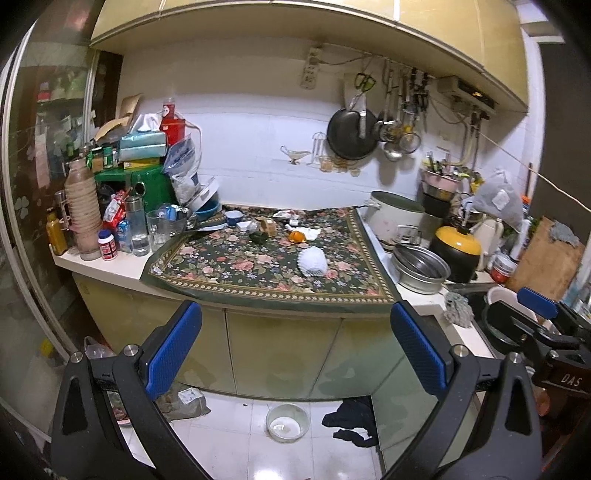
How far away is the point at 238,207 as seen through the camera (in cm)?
101.3

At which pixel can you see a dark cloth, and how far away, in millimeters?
[355, 421], 810 millimeters

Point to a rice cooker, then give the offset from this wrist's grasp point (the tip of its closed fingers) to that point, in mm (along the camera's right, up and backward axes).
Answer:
[395, 220], offset (374, 101, -658)

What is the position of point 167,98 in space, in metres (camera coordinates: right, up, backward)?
(-0.576, 0.630, -0.754)

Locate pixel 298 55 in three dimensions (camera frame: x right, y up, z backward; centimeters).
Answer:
(1.1, 74.9, -70.9)

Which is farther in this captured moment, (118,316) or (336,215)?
(336,215)

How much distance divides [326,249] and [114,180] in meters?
0.84

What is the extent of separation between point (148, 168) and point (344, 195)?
0.84 metres

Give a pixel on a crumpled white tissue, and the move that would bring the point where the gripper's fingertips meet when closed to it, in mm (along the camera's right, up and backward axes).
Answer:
(312, 232), offset (69, 59, -788)

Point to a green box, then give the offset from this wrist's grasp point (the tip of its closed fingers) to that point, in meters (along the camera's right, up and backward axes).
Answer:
[148,188], offset (-0.506, 0.203, -0.514)

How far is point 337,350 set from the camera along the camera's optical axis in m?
0.68

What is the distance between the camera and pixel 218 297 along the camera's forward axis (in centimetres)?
53.4

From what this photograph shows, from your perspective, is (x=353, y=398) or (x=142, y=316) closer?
(x=142, y=316)

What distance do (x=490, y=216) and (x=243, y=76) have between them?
1190mm

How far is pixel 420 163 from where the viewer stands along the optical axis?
36.89 inches

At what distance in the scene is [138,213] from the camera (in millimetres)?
568

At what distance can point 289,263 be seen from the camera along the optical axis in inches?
27.68

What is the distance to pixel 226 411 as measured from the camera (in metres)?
0.81

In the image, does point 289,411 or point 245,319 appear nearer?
point 245,319

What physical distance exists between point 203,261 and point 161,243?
0.15 meters

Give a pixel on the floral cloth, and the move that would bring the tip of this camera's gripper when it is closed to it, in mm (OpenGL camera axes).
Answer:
(236, 270), offset (-169, -58, -503)

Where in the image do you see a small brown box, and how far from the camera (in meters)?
(269, 226), 0.855 meters

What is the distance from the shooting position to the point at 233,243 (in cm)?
76.8
